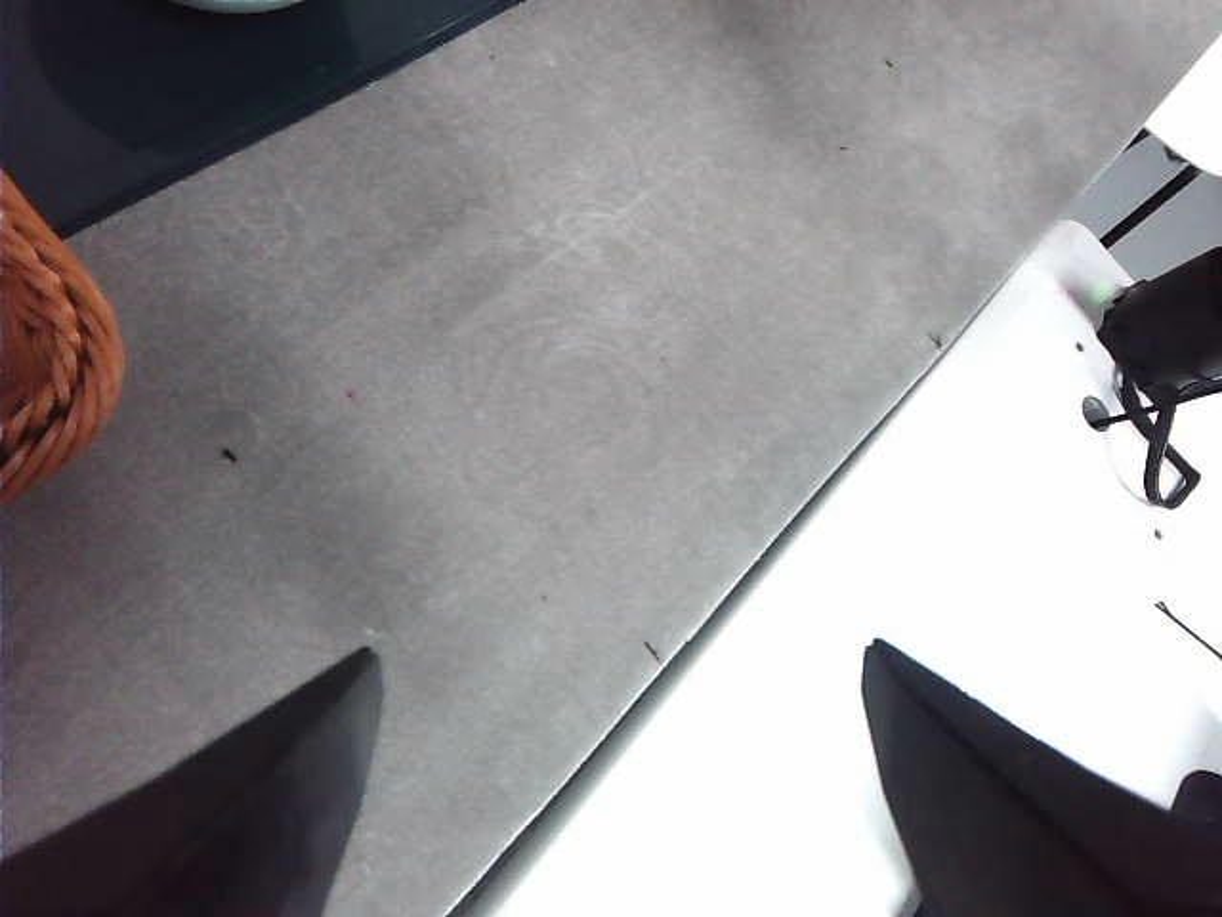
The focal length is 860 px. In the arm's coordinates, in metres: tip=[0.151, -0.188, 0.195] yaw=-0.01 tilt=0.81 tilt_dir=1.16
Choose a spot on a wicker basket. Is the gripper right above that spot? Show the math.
Wicker basket: pixel (62, 348)
Going straight down, the gripper lands at: (422, 745)
Gap right in the image: about -0.104 m
Gap up in the image: about 0.084 m
Image right, in the arm's axes = (cos(yaw), sin(yaw)) = (cos(-0.01), sin(-0.01)) = (1.000, -0.010)
Image up, in the arm's axes = (-sin(yaw), cos(yaw)) = (0.010, 1.000)
Move = gap right * image right + gap up * image up = -0.104 * (1.000, -0.010) + 0.084 * (0.010, 1.000) = (-0.103, 0.085) m
Goal = tip + move = (0.151, -0.188) + (-0.103, 0.085) = (0.048, -0.103) m
Distance to move = sqrt((-0.103)^2 + 0.085^2) = 0.134 m
Lined up (within 0.02 m)? 0.134 >= 0.02, so no
